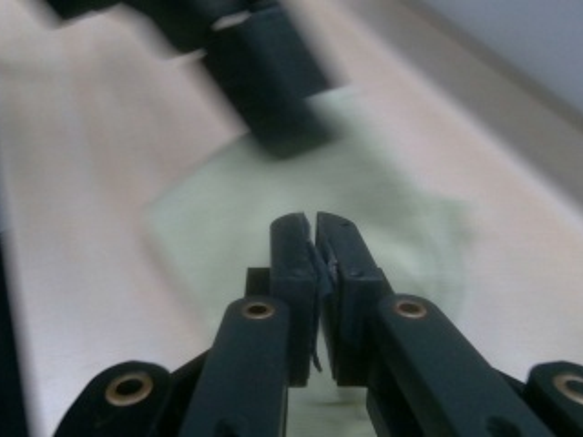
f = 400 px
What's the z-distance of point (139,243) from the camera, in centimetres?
around 16 centimetres
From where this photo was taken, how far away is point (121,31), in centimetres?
around 23 centimetres
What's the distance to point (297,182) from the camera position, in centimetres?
around 16 centimetres
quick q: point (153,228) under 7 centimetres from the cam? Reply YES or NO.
NO
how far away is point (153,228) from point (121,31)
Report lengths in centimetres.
around 14 centimetres
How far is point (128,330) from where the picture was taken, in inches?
around 5 inches
